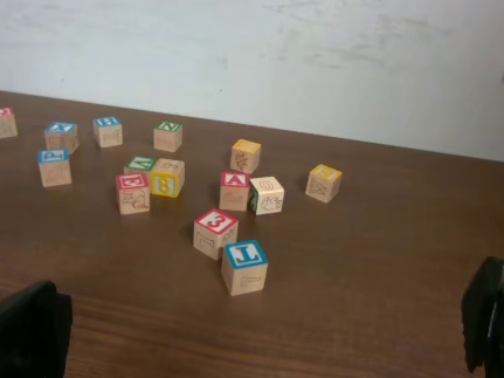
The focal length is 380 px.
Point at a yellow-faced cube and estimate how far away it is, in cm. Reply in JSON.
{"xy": [325, 178], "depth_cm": 44.4}
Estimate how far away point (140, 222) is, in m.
0.384
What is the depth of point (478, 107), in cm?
57.8
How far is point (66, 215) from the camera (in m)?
0.381
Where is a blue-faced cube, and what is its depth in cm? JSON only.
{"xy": [244, 260], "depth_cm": 31.1}
